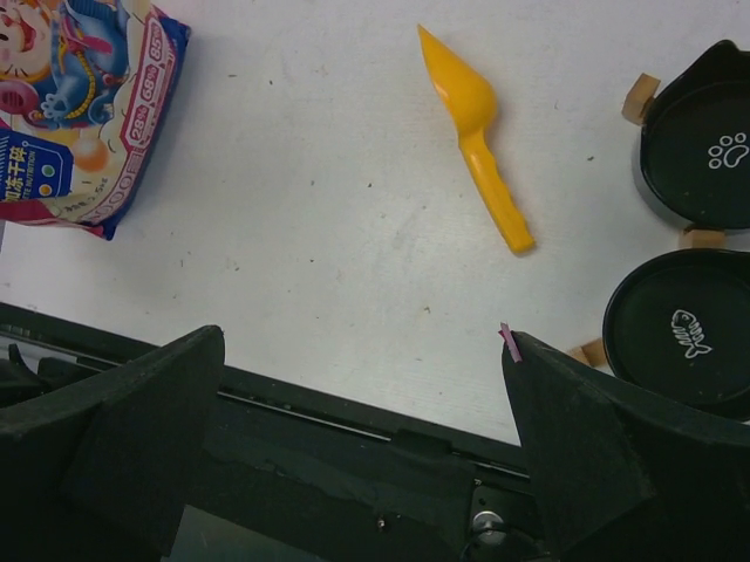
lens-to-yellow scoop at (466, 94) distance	39.4 centimeters.
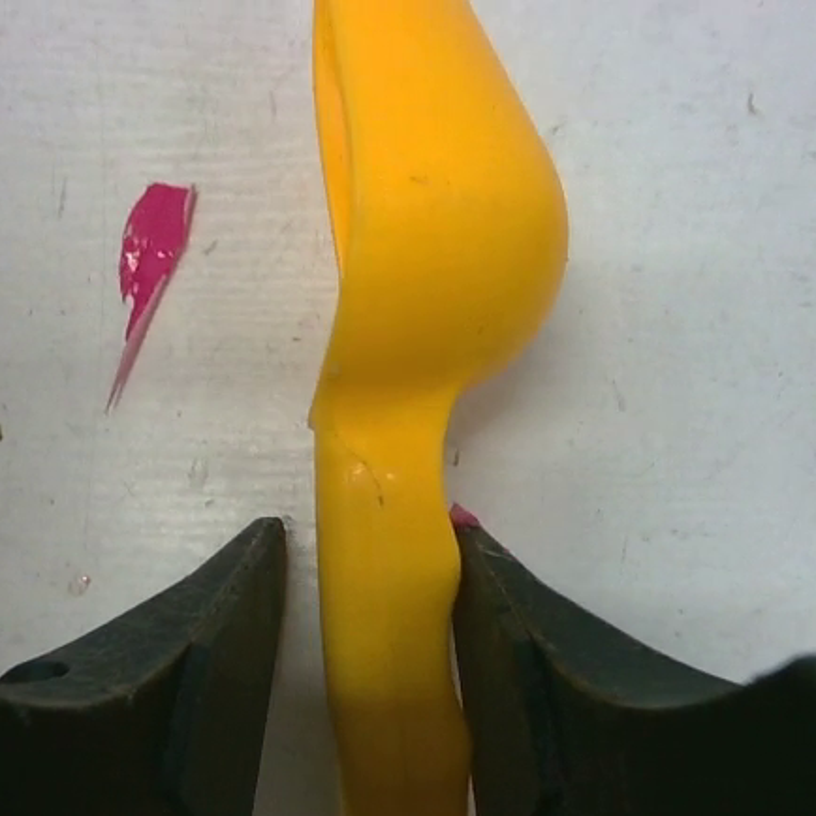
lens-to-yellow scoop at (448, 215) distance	11.5 centimeters.
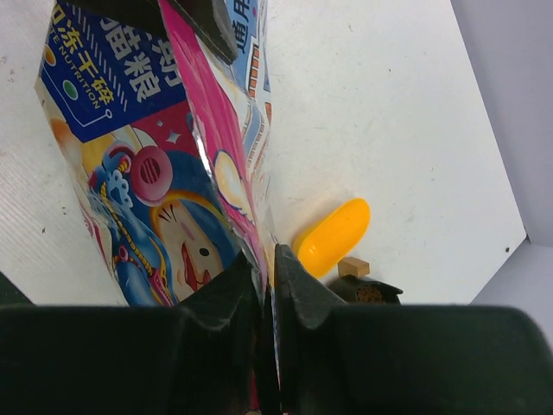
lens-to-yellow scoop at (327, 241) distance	42.5 centimeters.
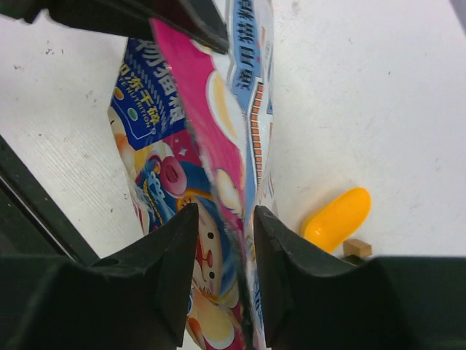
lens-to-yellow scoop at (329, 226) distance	41.5 centimeters.
